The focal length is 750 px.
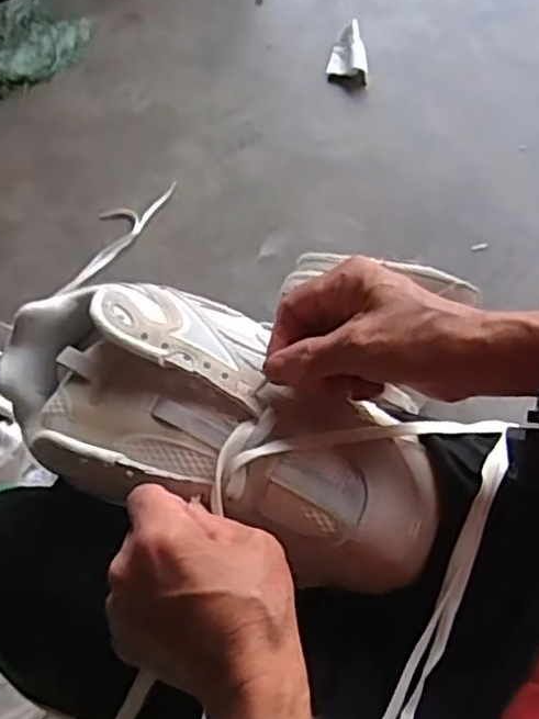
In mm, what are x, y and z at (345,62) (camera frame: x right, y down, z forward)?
(141, -510, 1405)

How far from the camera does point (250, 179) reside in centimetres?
132.2

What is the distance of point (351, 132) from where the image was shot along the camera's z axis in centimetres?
135.7

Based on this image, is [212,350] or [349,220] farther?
[349,220]

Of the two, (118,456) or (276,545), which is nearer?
(276,545)

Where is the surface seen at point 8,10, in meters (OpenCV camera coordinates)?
(-0.447, -0.598, 1.507)

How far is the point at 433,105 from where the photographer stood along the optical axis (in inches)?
53.64

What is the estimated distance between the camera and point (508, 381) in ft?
1.271

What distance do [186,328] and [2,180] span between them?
40.27 inches

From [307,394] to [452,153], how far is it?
994mm

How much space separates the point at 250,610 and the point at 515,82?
1310 millimetres

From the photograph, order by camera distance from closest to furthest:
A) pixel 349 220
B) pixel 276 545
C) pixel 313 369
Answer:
pixel 276 545 → pixel 313 369 → pixel 349 220

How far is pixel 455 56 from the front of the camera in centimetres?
142.1

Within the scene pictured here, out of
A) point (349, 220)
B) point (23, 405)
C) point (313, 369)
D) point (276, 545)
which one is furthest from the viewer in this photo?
point (349, 220)

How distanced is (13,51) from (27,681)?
4.200 ft

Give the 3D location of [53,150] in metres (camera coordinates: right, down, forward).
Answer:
(-0.345, -0.330, 1.358)

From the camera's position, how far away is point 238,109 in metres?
1.399

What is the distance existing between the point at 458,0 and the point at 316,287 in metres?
1.283

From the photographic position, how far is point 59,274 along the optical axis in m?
1.277

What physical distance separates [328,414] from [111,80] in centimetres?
116.7

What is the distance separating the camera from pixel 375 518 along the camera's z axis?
0.388 m

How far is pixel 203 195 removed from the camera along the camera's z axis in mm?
1301

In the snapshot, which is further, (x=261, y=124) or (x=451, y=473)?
(x=261, y=124)
